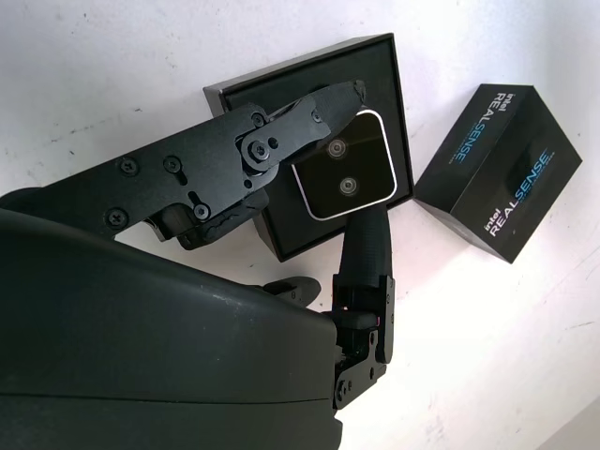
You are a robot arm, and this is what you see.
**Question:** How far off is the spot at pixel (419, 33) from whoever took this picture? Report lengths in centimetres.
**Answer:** 21.8 centimetres.

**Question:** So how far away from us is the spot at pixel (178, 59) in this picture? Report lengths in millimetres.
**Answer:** 171 millimetres.

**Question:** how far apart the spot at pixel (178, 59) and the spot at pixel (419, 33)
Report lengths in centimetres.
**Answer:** 14.0 centimetres.

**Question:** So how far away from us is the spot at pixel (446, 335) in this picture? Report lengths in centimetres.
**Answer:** 34.5 centimetres.

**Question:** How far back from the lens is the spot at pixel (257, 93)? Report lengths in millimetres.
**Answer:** 154 millimetres.

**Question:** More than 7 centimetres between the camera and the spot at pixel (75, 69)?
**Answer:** Yes.

